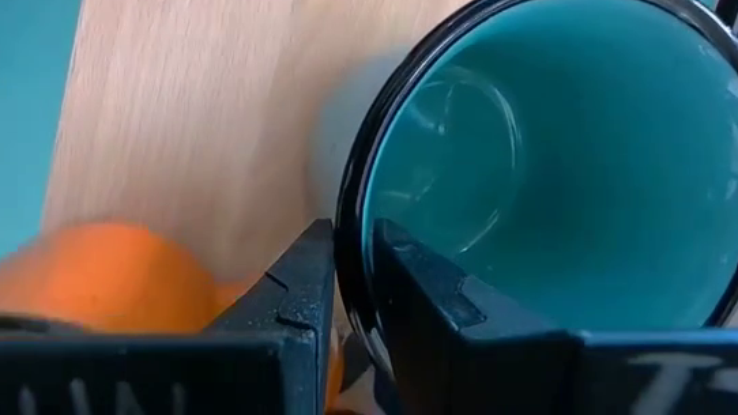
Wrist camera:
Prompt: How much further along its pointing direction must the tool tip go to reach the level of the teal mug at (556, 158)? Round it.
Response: 5 cm along the approach axis.

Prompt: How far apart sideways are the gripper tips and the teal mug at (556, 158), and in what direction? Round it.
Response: Roughly 7 cm to the right for the teal mug at (556, 158).

